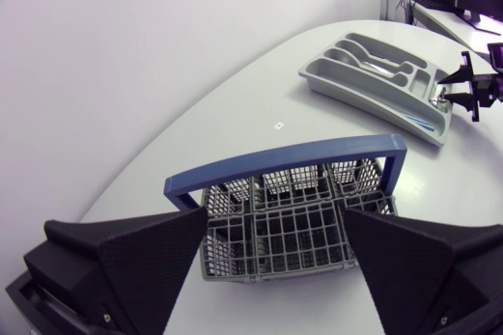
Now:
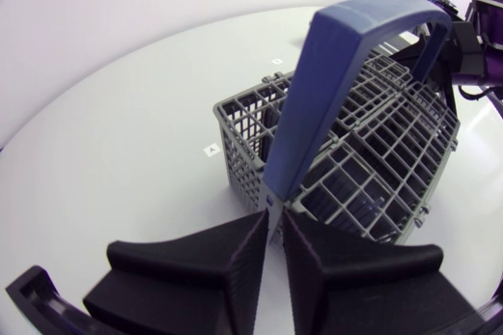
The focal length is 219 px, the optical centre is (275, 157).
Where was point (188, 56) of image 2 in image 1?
[203, 138]
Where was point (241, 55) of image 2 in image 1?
[247, 126]
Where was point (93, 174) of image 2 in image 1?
hidden
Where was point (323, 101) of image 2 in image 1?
moved
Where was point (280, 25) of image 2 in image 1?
[275, 74]
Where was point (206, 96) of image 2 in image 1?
hidden
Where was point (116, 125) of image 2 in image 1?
hidden
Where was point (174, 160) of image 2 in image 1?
hidden
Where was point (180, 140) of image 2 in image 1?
hidden
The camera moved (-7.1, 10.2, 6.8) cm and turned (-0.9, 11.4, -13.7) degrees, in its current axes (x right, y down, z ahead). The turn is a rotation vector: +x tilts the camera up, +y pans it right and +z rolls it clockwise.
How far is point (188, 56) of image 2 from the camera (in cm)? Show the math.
In image 1: (203, 138)
Lens distortion: too large to triangulate
Depth ≈ 38.3 cm
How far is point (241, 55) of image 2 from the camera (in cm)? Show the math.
In image 1: (247, 126)
Lens distortion: too large to triangulate
Depth ≈ 39.8 cm
